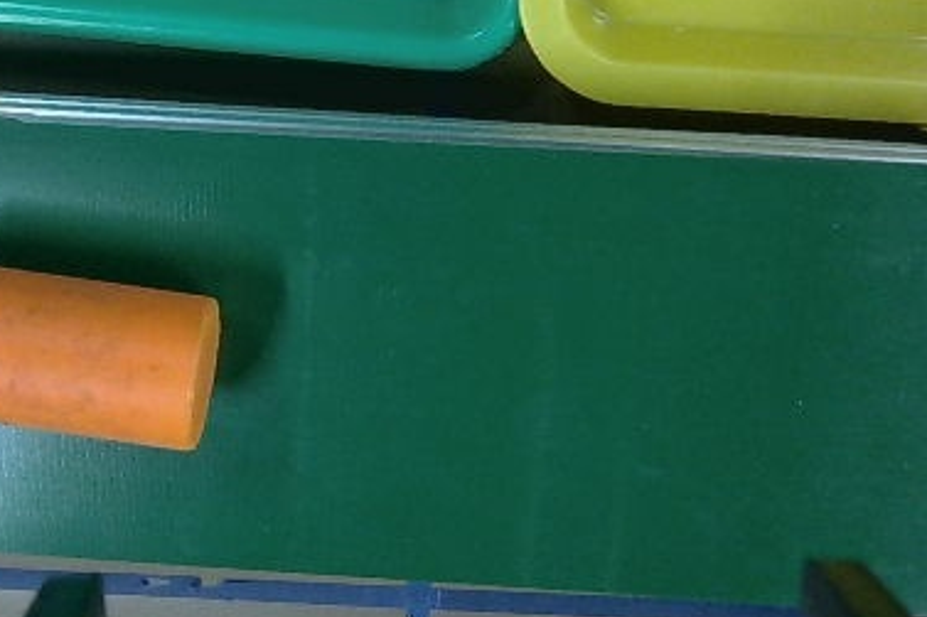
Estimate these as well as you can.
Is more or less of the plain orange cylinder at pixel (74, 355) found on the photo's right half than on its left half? less
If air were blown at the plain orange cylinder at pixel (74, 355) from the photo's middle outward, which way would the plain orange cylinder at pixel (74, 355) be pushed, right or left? left
